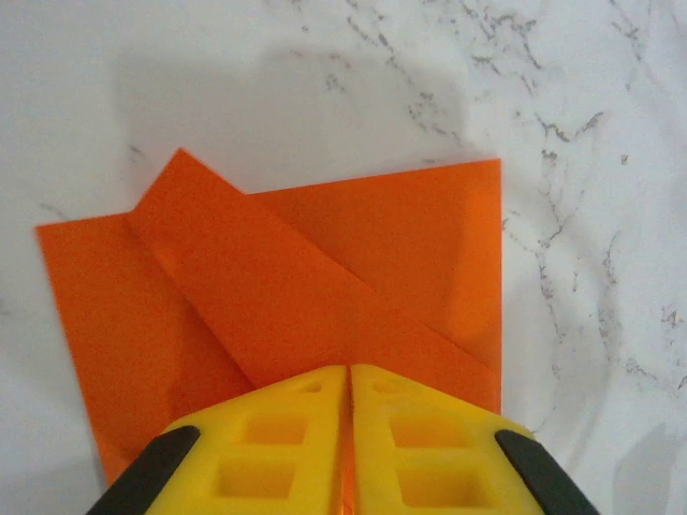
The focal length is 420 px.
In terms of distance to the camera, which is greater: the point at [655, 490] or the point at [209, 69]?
the point at [655, 490]
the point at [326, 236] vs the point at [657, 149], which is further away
the point at [657, 149]
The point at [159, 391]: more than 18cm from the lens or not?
no
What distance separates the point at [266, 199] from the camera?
about 7.6cm
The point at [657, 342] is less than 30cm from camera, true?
yes
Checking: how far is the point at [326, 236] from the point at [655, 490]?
about 22.4cm
